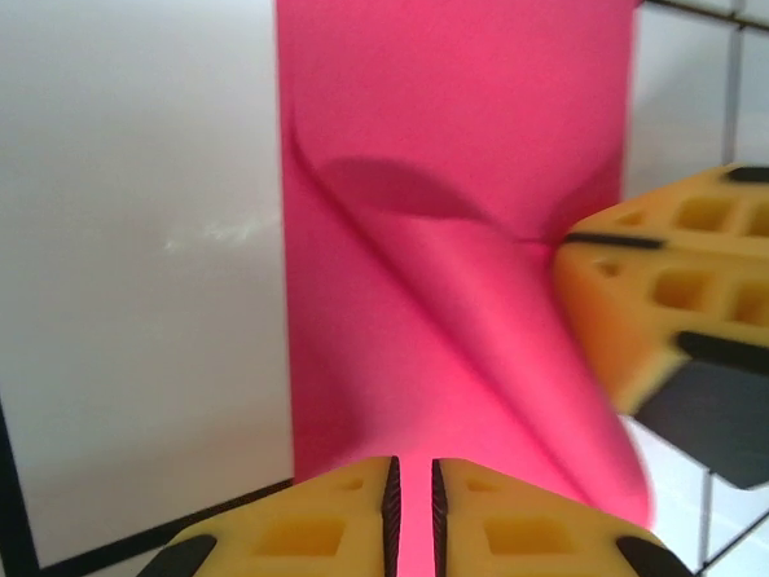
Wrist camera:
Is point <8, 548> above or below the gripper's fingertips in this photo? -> below
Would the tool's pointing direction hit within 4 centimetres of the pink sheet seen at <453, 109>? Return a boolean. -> false
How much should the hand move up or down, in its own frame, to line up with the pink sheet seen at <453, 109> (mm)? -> up by 60 millimetres
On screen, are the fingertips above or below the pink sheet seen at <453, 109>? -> below
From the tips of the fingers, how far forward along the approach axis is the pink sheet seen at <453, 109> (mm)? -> about 43 millimetres
